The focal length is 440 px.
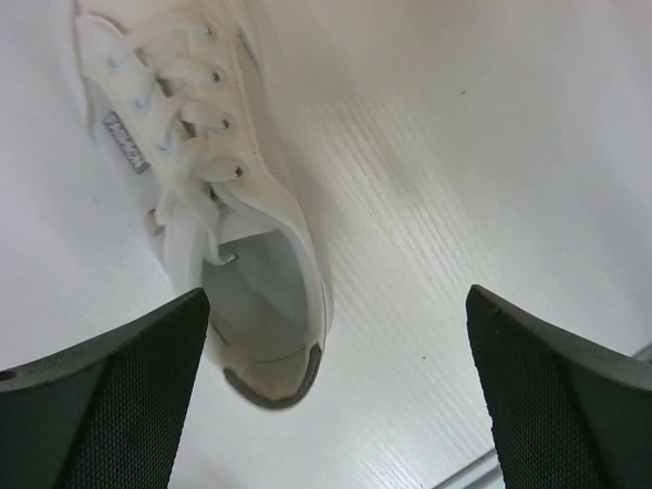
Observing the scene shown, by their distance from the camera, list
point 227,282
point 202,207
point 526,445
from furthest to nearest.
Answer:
point 227,282, point 202,207, point 526,445

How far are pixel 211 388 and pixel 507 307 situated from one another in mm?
203

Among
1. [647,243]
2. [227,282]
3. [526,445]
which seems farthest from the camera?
[647,243]

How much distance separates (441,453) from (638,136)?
240 millimetres

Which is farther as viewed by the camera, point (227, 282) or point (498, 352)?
point (227, 282)

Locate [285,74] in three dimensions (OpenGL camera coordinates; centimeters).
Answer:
(-2.1, 8.9, -22.7)

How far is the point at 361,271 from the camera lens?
258 mm

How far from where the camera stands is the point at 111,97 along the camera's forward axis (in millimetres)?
173

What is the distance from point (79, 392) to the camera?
0.08 meters

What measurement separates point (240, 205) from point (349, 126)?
9.9cm

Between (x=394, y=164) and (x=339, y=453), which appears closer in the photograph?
(x=394, y=164)

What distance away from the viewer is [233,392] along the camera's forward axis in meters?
0.27

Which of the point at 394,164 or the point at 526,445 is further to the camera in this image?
the point at 394,164

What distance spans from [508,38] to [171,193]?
19.7 centimetres

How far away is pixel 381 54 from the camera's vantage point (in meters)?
0.23

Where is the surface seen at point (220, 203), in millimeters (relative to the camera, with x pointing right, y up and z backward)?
(-39, 16, -164)

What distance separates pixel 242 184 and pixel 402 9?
0.14m

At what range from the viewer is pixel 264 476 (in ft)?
0.94

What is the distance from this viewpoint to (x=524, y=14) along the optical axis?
231 millimetres

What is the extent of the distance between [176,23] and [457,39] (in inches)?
5.76

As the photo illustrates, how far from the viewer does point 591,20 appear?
0.23 meters

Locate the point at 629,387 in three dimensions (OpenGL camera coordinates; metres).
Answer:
(0.045, -0.021, -0.063)

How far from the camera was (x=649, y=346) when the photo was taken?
0.29 m
